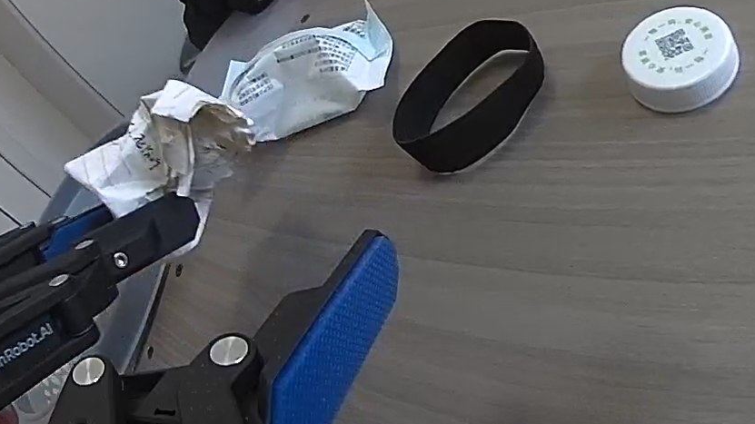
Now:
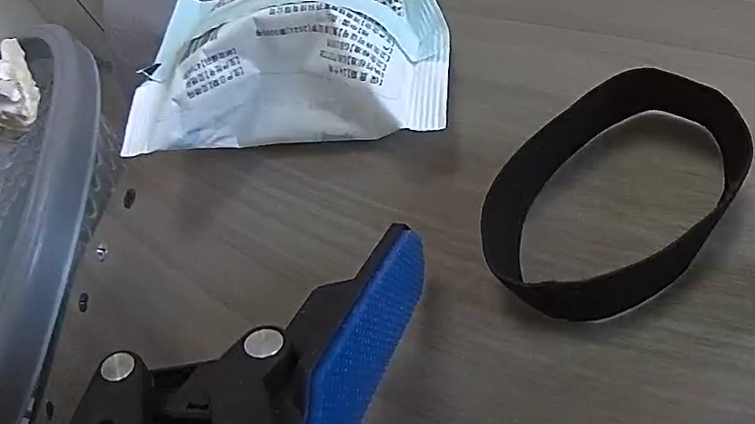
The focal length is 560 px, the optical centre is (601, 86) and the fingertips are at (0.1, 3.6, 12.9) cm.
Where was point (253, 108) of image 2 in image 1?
[282, 110]
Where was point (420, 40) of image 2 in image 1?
[375, 48]
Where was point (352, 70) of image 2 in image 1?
[331, 68]
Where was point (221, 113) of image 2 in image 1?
[263, 114]
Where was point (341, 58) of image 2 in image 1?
[324, 62]
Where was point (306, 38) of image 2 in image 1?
[306, 58]
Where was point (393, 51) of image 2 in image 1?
[355, 54]
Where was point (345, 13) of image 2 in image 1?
[325, 37]
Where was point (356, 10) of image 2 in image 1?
[331, 35]
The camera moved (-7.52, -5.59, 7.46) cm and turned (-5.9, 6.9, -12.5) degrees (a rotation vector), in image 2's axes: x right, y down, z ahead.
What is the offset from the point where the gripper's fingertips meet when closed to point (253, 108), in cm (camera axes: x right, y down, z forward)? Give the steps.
In image 1: (282, 110)
Lens distortion: too large to triangulate
Estimated depth ≈ 14.3 cm
Right of the camera ≈ -10.3 cm
Down from the camera ≈ 0.6 cm
Offset = (right, down, depth) − fingertips = (-10.3, 0.6, 14.3) − (0.1, 3.6, 12.9) = (-10.4, -3.0, 1.4) cm
Would closing now pinch that exact spot? no
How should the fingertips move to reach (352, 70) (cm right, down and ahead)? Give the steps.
In image 1: (331, 68)
Lens distortion: too large to triangulate
Estimated depth ≈ 13.6 cm
Right of the camera ≈ -6.5 cm
Down from the camera ≈ -0.4 cm
Offset = (right, down, depth) − fingertips = (-6.5, -0.4, 13.6) − (0.1, 3.6, 12.9) = (-6.6, -4.0, 0.7) cm
Would closing now pinch that exact spot? no
